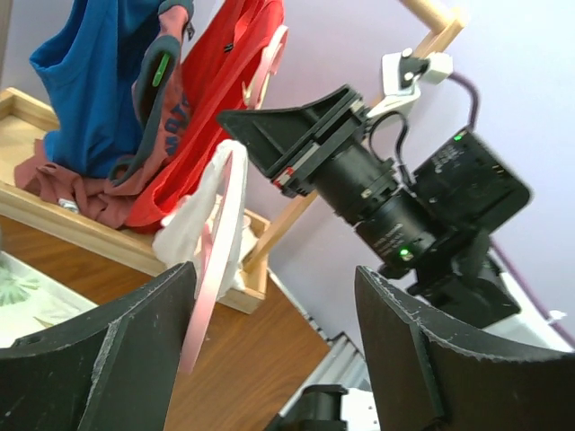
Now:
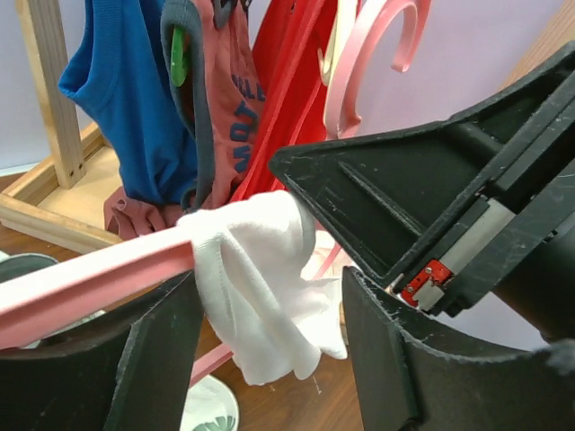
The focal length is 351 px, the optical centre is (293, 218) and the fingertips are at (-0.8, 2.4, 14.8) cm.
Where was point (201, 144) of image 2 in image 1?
[150, 128]
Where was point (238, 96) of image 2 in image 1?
[176, 99]
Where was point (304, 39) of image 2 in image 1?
[236, 73]
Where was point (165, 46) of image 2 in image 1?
[150, 60]
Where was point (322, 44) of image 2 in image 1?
[246, 80]
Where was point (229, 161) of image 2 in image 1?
[163, 145]
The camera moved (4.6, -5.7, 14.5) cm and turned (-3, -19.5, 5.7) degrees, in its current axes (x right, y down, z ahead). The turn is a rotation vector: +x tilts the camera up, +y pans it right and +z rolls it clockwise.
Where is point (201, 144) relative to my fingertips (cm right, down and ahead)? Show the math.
Same point in image 1: (150, 128)
Lens distortion: small
With the camera's turn undone = (150, 128) rotated by (3, 19.5, -5.7) degrees = (267, 124)
Parallax in x = 267 - 201 = 66 px
Pixels from centre = 267 - 293 = -26 px
Depth = (focal length * move right - pixels from centre * move ahead) / parallax = (351 * 4.6 - (-26) * 14.5) / 66 = (1614.6 - (-377)) / 66 = 1991.6 / 66 = 30.2 cm
Right of the camera = (x - centre x) * depth / focal length = (201 - 293) * 30.2 / 351 = -7.9 cm
Down from the camera = (y - centre y) * depth / focal length = (144 - 218) * 30.2 / 351 = -6.4 cm
From the fingertips = (right, down, depth) - fingertips = (-7.9, -6.4, 30.2) - (-0.8, 2.4, 14.8) = (-7.1, -8.8, 15.4) cm
Between the fingers? no
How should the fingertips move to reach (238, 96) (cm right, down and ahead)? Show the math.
Same point in image 1: (176, 99)
Lens distortion: small
With the camera's turn undone = (176, 99) rotated by (3, 19.5, -5.7) degrees = (287, 91)
Parallax in x = 287 - 238 = 49 px
Pixels from centre = 287 - 293 = -6 px
Depth = (focal length * move right - pixels from centre * move ahead) / parallax = (351 * 4.6 - (-6) * 14.5) / 49 = (1614.6 - (-87)) / 49 = 1701.6 / 49 = 34.7 cm
Right of the camera = (x - centre x) * depth / focal length = (238 - 293) * 34.7 / 351 = -5.4 cm
Down from the camera = (y - centre y) * depth / focal length = (96 - 218) * 34.7 / 351 = -12.1 cm
From the fingertips = (right, down, depth) - fingertips = (-5.4, -12.1, 34.7) - (-0.8, 2.4, 14.8) = (-4.6, -14.5, 19.9) cm
Between the fingers? no
